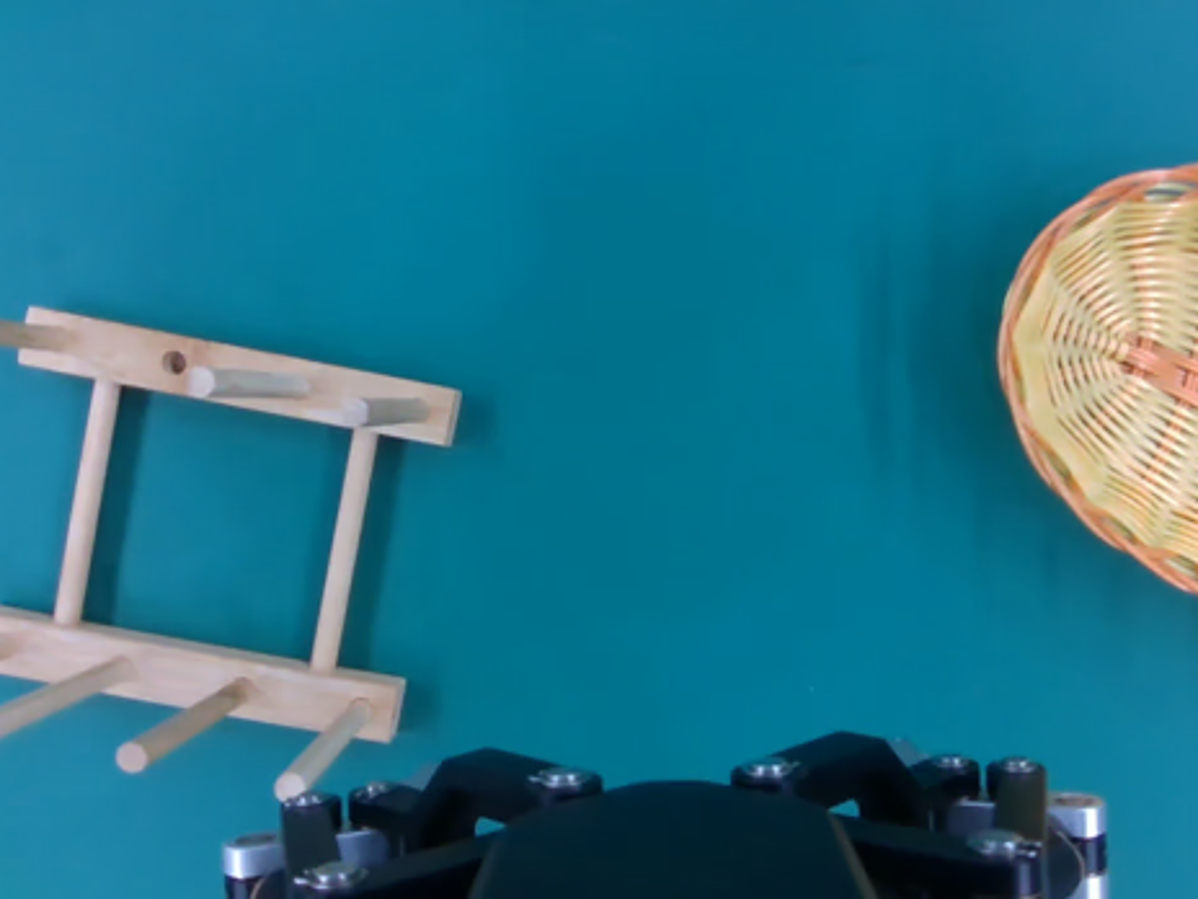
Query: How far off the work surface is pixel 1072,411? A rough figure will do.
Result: 15 mm
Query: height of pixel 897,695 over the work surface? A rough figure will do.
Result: 0 mm
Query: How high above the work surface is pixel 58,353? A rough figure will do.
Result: 18 mm
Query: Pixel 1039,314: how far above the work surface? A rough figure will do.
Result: 23 mm
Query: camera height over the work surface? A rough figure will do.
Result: 450 mm
